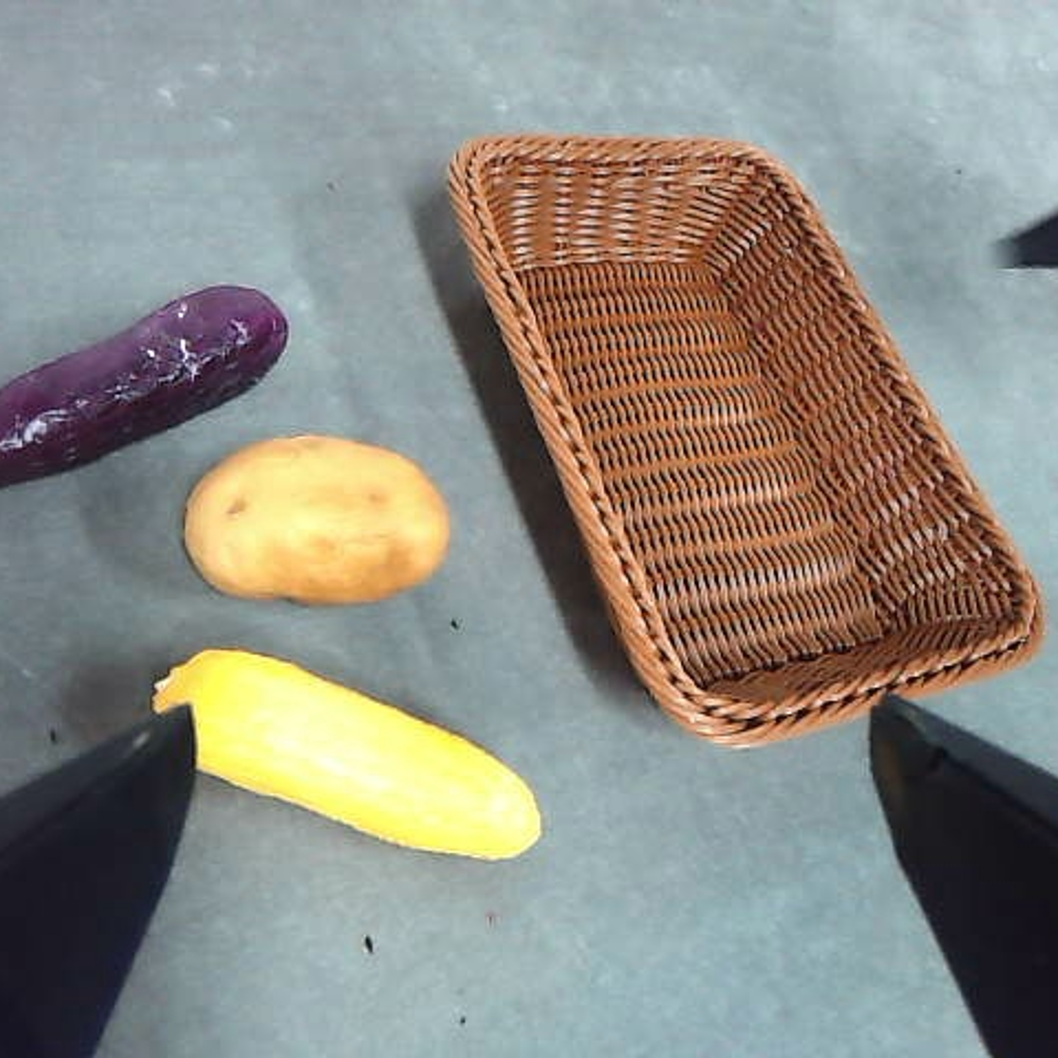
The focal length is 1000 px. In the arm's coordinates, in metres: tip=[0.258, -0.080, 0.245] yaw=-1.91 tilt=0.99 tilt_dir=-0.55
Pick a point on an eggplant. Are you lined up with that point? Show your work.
Eggplant: pixel (195, 353)
Going straight down, the gripper lands at: (318, 1013)
Offset right in the image ≈ -0.078 m
Offset up in the image ≈ 0.219 m
Image right, in the arm's axes = (cos(yaw), sin(yaw)) = (cos(-1.91), sin(-1.91)) = (-0.333, -0.943)
Image up, in the arm's axes = (-sin(yaw), cos(yaw)) = (0.943, -0.333)
Move = offset right × image right + offset up × image up = -0.078 × (-0.333, -0.943) + 0.219 × (0.943, -0.333) = (0.232, 0.001) m
Goal = tip + move = (0.258, -0.080) + (0.232, 0.001) = (0.490, -0.079) m
Distance to move = √(0.232² + 0.001²) = 0.232 m
Lined up (within 0.02 m)? 0.232 ≥ 0.02, so no
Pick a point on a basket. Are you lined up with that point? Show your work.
Basket: pixel (801, 556)
Going straight down, the gripper lands at: (318, 1013)
Offset right in the image ≈ 0.199 m
Offset up in the image ≈ 0.202 m
Image right, in the arm's axes = (cos(yaw), sin(yaw)) = (cos(-1.91), sin(-1.91)) = (-0.333, -0.943)
Image up, in the arm's axes = (-sin(yaw), cos(yaw)) = (0.943, -0.333)
Move = offset right × image right + offset up × image up = 0.199 × (-0.333, -0.943) + 0.202 × (0.943, -0.333) = (0.124, -0.255) m
Goal = tip + move = (0.258, -0.080) + (0.124, -0.255) = (0.382, -0.335) m
Distance to move = √(0.124² + (-0.255)²) = 0.284 m
Lined up (within 0.02 m)? 0.284 ≥ 0.02, so no
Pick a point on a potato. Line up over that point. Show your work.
Potato: pixel (307, 519)
Going straight down, the gripper lands at: (318, 1013)
Offset right in the image ≈ -0.028 m
Offset up in the image ≈ 0.144 m
Image right, in the arm's axes = (cos(yaw), sin(yaw)) = (cos(-1.91), sin(-1.91)) = (-0.333, -0.943)
Image up, in the arm's axes = (-sin(yaw), cos(yaw)) = (0.943, -0.333)
Move = offset right × image right + offset up × image up = -0.028 × (-0.333, -0.943) + 0.144 × (0.943, -0.333) = (0.145, -0.022) m
Goal = tip + move = (0.258, -0.080) + (0.145, -0.022) = (0.403, -0.102) m
Distance to move = √(0.145² + (-0.022)²) = 0.147 m
Lined up to begin with (within 0.02 m)? 0.147 ≥ 0.02, so no
